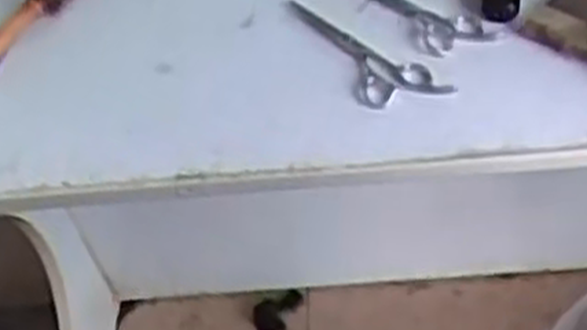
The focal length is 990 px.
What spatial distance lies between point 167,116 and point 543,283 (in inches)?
33.89

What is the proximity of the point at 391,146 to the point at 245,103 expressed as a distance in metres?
0.14

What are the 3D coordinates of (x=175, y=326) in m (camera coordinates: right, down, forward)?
(-0.184, 0.252, 1.550)

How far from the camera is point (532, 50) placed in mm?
798

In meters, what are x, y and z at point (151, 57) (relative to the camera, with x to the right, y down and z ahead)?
(-0.117, -0.089, 0.834)

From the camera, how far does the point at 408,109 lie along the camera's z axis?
812 millimetres

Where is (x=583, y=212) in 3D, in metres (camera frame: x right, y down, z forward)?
(0.373, 0.061, 1.259)

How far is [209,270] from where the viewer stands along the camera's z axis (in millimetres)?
1476

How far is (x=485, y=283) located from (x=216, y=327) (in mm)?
424

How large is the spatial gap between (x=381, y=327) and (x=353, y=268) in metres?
0.11

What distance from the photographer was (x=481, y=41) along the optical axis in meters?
0.83

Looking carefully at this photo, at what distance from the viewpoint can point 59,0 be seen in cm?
88.8

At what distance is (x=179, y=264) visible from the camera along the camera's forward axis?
4.796 feet

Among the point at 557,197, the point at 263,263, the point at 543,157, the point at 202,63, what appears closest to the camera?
the point at 543,157

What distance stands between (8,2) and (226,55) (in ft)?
0.70

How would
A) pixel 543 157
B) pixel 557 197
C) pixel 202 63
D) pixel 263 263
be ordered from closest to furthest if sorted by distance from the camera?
pixel 543 157, pixel 202 63, pixel 557 197, pixel 263 263

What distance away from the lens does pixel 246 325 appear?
1550 millimetres

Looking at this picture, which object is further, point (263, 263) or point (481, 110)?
point (263, 263)

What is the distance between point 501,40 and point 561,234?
608 millimetres

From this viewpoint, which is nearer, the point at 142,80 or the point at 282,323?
the point at 142,80

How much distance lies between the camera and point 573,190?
1.18 metres

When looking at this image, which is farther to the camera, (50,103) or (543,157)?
(50,103)

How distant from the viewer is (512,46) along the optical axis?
0.81 metres
